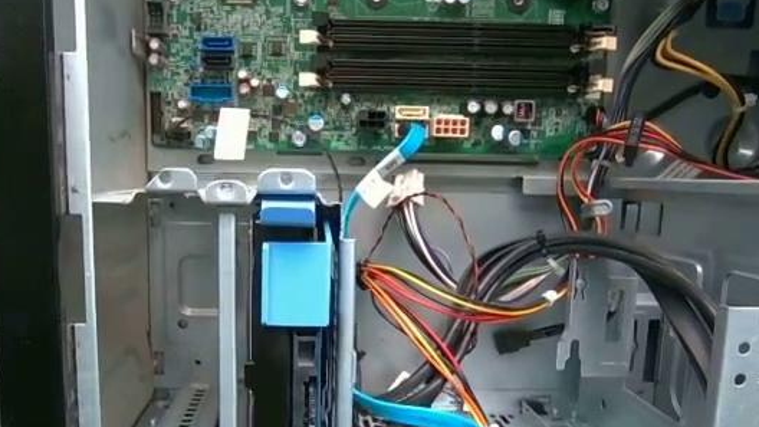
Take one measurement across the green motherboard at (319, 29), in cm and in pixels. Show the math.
Physical size ≈ 23.5 cm
Edge pixels: (147, 29), (605, 29)
Size in the image = 605 − 147 = 458 px
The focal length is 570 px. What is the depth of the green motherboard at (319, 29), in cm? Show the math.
Depth = focal length × physical size / size in the image = 570 × 23.5 / 458 = 29.2 cm
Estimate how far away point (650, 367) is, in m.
0.330
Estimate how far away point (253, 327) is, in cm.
18.0
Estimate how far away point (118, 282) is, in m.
0.268
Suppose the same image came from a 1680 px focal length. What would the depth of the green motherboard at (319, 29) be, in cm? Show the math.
Depth = focal length × physical size / size in the image = 1680 × 23.5 / 458 = 86.2 cm
